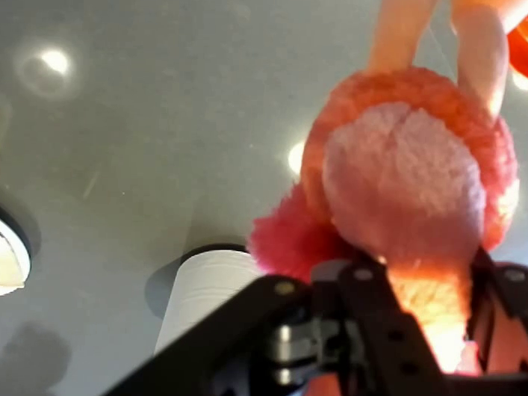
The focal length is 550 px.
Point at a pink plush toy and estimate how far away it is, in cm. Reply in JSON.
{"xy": [402, 197], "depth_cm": 14.5}
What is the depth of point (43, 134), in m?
0.617
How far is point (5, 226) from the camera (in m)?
0.688
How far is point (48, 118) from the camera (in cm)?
60.3
